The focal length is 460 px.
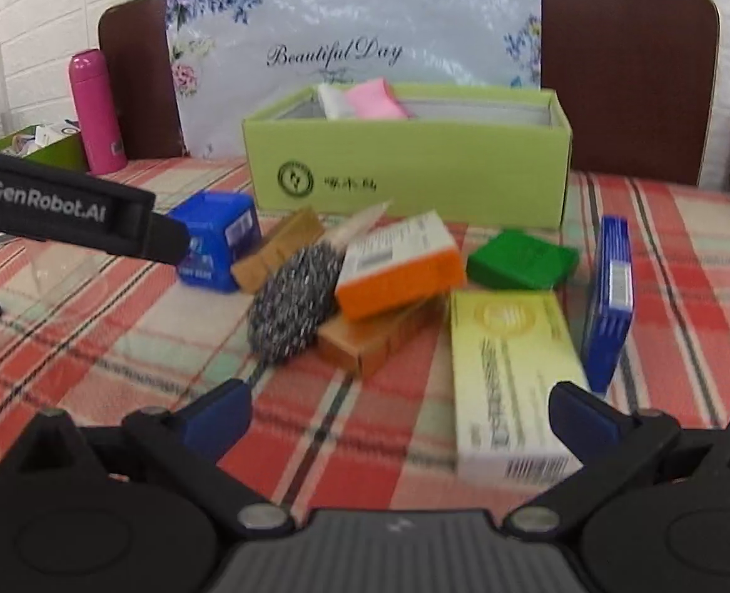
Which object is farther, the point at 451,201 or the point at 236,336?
the point at 451,201

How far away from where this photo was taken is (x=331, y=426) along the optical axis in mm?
224

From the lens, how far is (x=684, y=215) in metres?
0.368

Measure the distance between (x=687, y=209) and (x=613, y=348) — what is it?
285mm

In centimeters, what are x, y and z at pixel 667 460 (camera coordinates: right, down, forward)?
(5.8, 3.3, 7.3)

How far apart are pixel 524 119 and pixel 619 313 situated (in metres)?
0.329

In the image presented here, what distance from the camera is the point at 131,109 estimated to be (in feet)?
2.051

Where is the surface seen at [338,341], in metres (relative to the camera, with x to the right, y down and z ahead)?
(-0.014, 0.024, 0.243)

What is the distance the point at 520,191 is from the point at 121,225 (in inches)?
12.05

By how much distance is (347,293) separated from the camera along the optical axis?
23.7 cm

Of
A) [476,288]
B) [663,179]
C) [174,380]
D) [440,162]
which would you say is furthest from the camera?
[663,179]

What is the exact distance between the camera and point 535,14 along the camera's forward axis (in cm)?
40.9

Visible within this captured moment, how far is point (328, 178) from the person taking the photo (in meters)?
0.394

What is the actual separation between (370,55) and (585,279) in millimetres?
355

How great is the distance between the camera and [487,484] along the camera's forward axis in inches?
7.46

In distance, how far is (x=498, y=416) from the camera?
0.643 ft

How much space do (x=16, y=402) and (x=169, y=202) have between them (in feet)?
0.979

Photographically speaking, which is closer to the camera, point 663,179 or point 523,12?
point 523,12

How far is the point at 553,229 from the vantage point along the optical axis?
362mm

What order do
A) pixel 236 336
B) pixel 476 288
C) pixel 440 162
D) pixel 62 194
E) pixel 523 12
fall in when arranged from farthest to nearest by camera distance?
pixel 523 12 > pixel 440 162 > pixel 476 288 > pixel 236 336 > pixel 62 194

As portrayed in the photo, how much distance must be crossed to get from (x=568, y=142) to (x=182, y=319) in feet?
1.012

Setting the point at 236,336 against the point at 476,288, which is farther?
the point at 476,288

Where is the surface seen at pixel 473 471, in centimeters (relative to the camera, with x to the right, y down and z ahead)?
(4.6, 7.6, 18.7)
